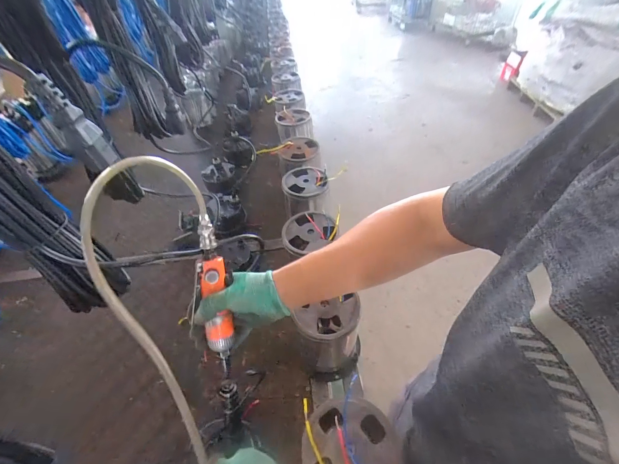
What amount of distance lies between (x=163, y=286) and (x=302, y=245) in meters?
0.43

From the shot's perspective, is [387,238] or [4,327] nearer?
[387,238]

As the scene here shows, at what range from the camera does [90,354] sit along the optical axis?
65.1 cm

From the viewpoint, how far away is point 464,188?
333 millimetres

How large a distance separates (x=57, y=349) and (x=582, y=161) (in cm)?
94.1

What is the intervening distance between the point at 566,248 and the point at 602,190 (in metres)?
0.04

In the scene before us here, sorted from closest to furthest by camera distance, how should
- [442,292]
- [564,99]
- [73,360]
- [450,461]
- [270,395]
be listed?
1. [450,461]
2. [270,395]
3. [73,360]
4. [442,292]
5. [564,99]

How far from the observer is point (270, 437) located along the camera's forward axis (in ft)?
1.76

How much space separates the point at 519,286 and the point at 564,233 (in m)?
0.05

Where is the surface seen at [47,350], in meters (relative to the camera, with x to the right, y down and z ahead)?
(-0.590, 0.267, 0.653)

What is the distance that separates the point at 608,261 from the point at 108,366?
2.709ft

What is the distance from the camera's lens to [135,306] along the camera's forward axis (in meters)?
0.71

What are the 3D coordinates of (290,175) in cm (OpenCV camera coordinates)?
(-4.8, -14.3, 73.4)

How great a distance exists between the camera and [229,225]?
835mm

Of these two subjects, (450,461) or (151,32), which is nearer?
(450,461)

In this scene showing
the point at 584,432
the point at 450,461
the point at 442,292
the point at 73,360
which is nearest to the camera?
the point at 584,432

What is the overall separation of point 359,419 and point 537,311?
27.2 centimetres

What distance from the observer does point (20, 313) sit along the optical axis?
71.5 cm

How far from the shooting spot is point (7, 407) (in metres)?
0.60

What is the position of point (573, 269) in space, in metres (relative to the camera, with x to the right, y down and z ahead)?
(0.174, 0.025, 0.191)

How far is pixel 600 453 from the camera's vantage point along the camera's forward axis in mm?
156

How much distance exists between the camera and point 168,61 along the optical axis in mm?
755

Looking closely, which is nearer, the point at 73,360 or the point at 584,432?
the point at 584,432
